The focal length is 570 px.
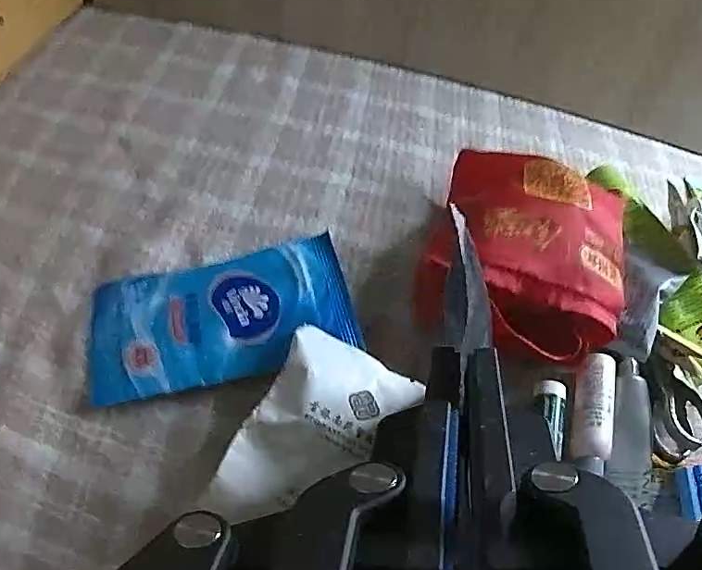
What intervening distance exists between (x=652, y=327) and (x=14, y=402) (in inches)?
12.20

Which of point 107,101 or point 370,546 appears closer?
point 370,546

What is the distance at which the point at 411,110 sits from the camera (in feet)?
1.22

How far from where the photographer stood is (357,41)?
389mm

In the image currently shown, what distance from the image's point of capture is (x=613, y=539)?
0.06 metres

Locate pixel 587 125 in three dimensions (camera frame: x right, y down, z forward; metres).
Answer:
(0.179, -0.121, 0.395)

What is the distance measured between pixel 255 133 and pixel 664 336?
0.26 metres

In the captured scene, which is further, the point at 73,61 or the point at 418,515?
the point at 73,61

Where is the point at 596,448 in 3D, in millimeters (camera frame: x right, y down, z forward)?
(106, 76, 230)

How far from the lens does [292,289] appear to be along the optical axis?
25.7cm

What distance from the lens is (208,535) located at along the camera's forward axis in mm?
71

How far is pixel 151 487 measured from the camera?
21.7 cm

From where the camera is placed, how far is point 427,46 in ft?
1.26

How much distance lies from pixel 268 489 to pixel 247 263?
4.17 inches

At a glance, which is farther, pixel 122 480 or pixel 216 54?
pixel 216 54

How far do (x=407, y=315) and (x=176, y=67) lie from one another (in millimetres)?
239

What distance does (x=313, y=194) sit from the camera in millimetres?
317

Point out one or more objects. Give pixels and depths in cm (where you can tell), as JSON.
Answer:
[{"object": "thin foil sachet", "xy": [467, 295]}, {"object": "white tissue pack", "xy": [314, 420], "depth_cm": 21.4}, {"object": "blue wipes pack", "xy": [221, 318], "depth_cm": 24.6}]
